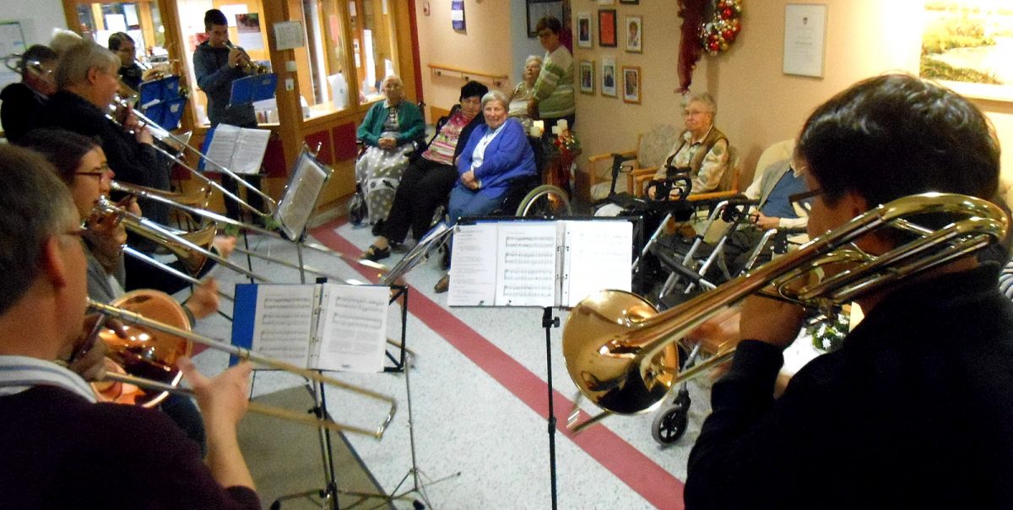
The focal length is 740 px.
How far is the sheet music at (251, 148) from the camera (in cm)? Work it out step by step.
Edges: (256, 128), (244, 174)
Physical size ≈ 29.9 cm
Size in pixels = sqrt((256 - 244)^2 + (174 - 128)^2) = 48 px
Depth = focal length * physical size / size in pixels = 740 * 29.9 / 48 = 461.0 cm
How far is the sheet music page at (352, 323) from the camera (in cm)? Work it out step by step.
Edges: (352, 285), (352, 372)
Physical size ≈ 25.5 cm
Size in pixels = 372 - 285 = 87 px
Depth = focal length * physical size / size in pixels = 740 * 25.5 / 87 = 216.9 cm
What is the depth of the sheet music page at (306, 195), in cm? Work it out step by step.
Edges: (317, 159), (283, 234)
Physical size ≈ 35.2 cm
Size in pixels = sqrt((317 - 283)^2 + (234 - 159)^2) = 82 px
Depth = focal length * physical size / size in pixels = 740 * 35.2 / 82 = 317.7 cm
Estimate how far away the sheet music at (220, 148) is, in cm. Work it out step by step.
Edges: (227, 124), (213, 172)
Physical size ≈ 31.8 cm
Size in pixels = sqrt((227 - 213)^2 + (172 - 124)^2) = 50 px
Depth = focal length * physical size / size in pixels = 740 * 31.8 / 50 = 470.6 cm
